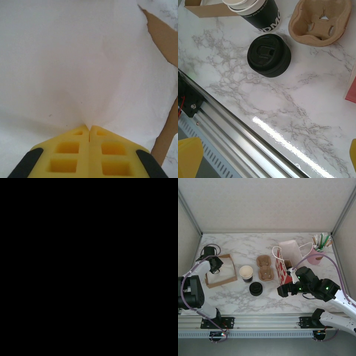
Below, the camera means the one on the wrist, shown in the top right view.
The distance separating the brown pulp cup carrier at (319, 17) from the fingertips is 0.31 m.
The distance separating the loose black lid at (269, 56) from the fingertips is 0.23 m.
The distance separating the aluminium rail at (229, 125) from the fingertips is 0.30 m.
